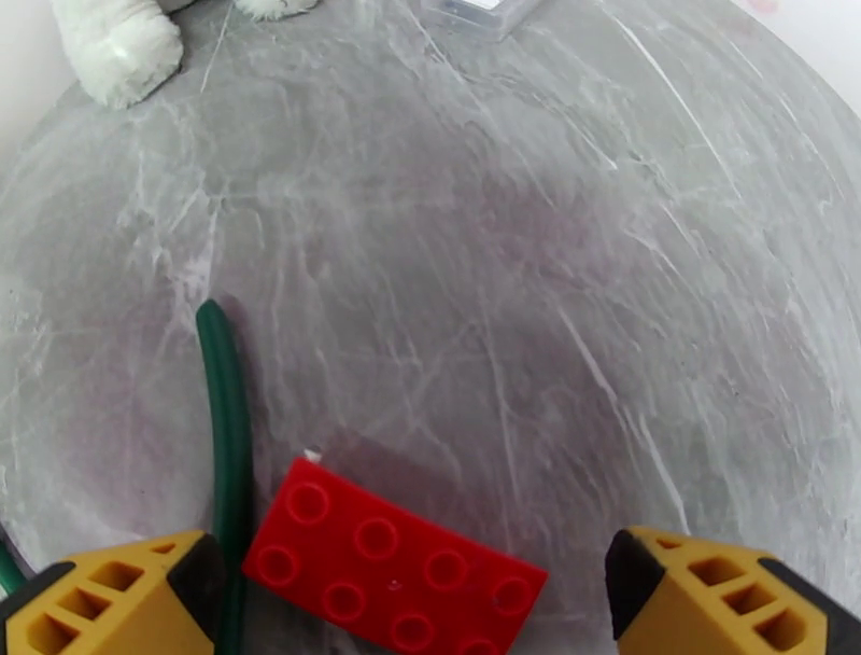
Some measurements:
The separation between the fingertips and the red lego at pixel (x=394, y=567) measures 0.9 cm.
